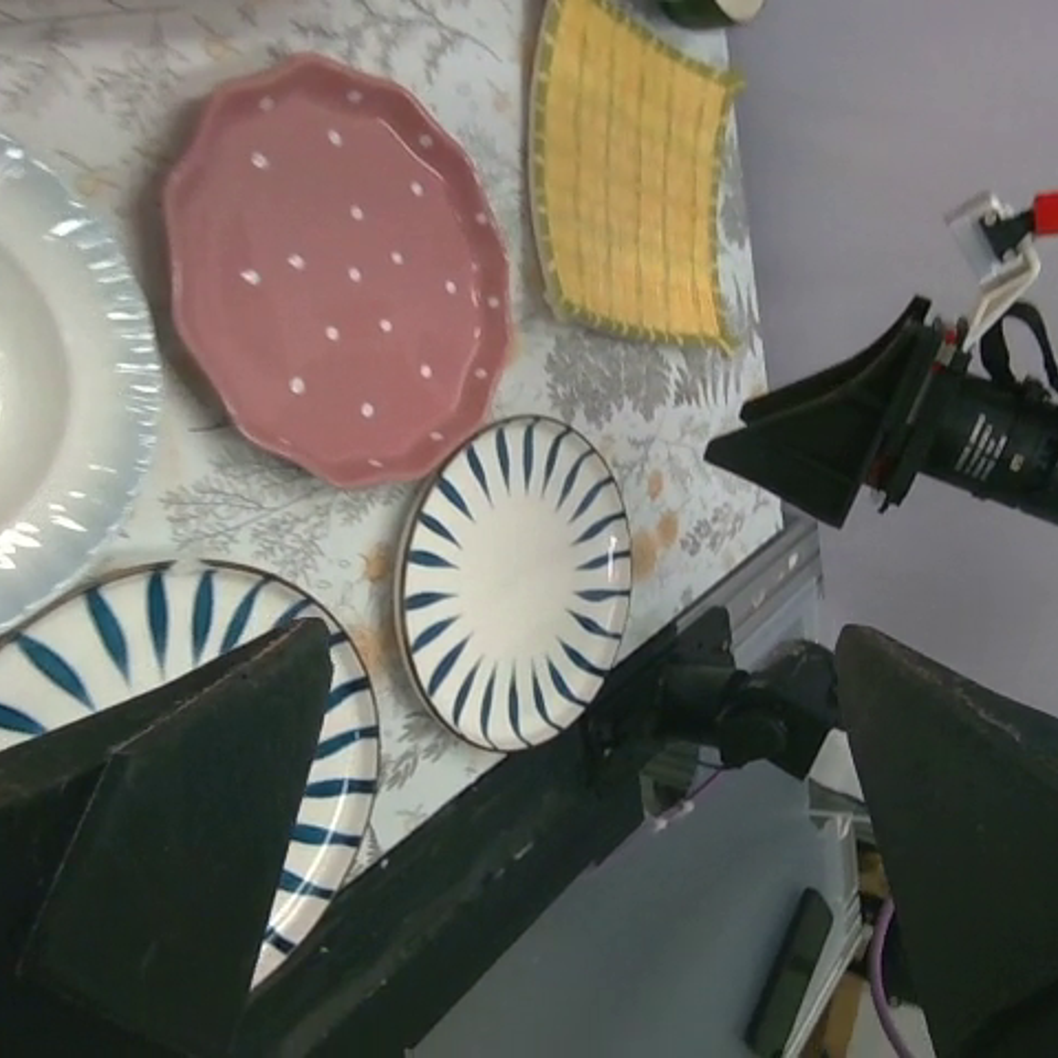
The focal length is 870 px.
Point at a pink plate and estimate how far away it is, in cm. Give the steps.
Position in the image: (338, 263)
Edge pixels: (256, 76), (417, 477)
Size in the image = sqrt((417 - 256)**2 + (477 - 76)**2) = 432 px
Real size ~ 19.0 cm
Depth = focal length * real size / size in the image = 870 * 19.0 / 432 = 38.3 cm
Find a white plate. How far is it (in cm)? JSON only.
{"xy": [29, 364], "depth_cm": 30.4}
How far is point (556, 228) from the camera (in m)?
0.531
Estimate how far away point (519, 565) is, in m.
0.529
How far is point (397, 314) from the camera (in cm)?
44.2
